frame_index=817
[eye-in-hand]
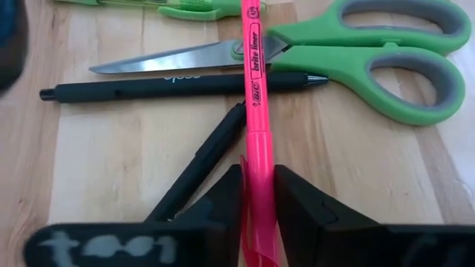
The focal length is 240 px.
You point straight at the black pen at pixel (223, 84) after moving 18 mm to the left and 39 mm up.
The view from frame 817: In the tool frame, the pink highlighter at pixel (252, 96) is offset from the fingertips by 4 mm to the left, 36 mm up and 8 mm forward.
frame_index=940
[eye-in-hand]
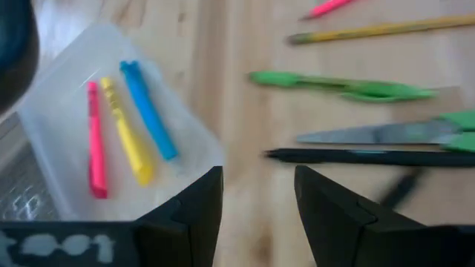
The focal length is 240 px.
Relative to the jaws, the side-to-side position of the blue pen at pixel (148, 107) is 96 mm to the left.
